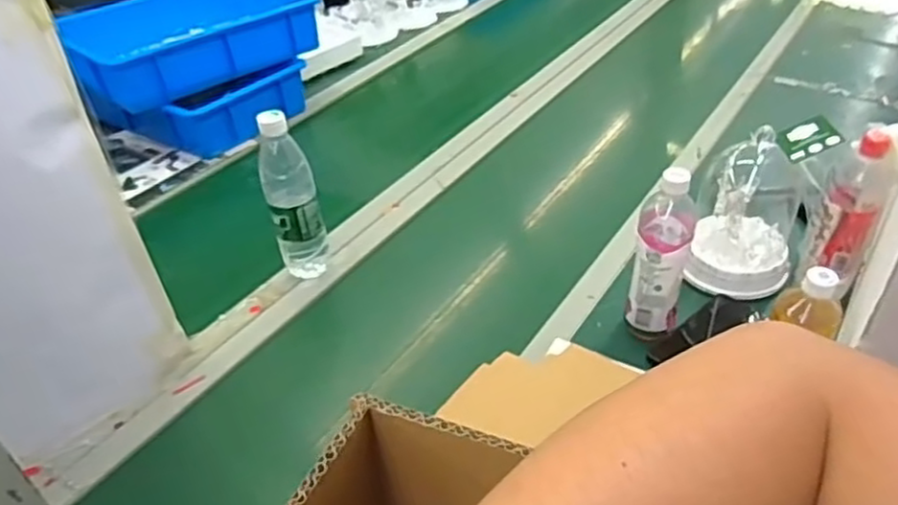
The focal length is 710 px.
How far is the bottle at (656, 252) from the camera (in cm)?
84.9
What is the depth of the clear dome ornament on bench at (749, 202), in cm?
94.0
